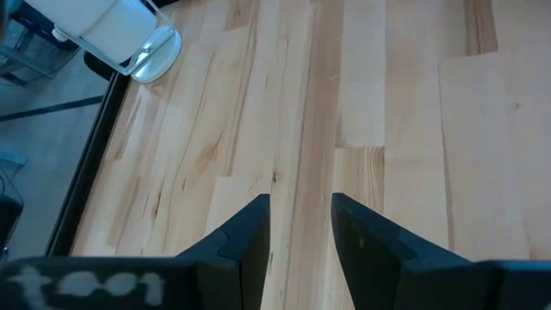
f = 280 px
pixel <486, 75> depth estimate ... 0.224 metres.
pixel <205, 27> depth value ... 0.424 metres.
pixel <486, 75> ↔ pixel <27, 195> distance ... 2.893 metres.
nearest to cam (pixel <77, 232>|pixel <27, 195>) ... Pixel <77, 232>.
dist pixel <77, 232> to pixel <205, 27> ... 0.350 metres.
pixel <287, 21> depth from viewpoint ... 0.348 metres.
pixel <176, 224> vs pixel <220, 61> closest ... Pixel <176, 224>.
